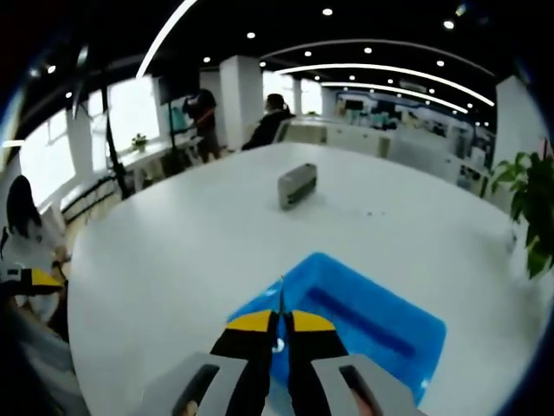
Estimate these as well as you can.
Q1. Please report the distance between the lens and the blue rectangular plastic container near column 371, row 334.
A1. Roughly 5.9 inches.

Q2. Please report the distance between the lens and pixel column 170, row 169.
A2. Roughly 79.5 inches.

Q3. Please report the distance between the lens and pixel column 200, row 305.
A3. Roughly 7.7 inches.

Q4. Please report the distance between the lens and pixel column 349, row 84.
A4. Roughly 162.9 inches.

